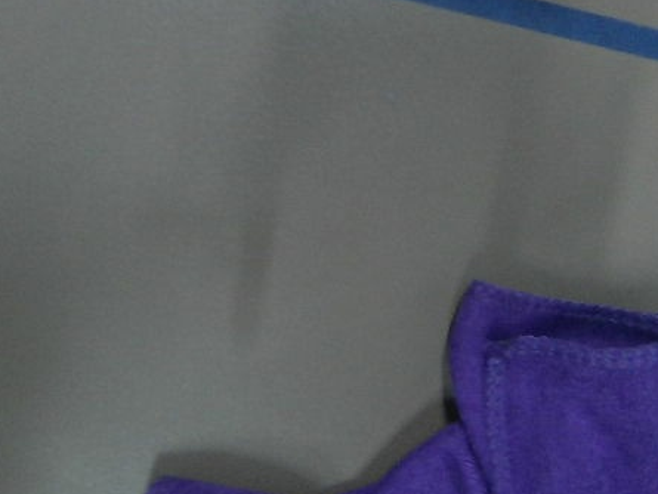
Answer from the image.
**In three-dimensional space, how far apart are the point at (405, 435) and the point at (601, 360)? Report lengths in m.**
0.068m

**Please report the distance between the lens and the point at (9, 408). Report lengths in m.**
0.216m

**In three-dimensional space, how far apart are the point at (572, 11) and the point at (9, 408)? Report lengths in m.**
0.224m

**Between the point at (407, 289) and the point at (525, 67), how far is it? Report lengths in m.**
0.084m

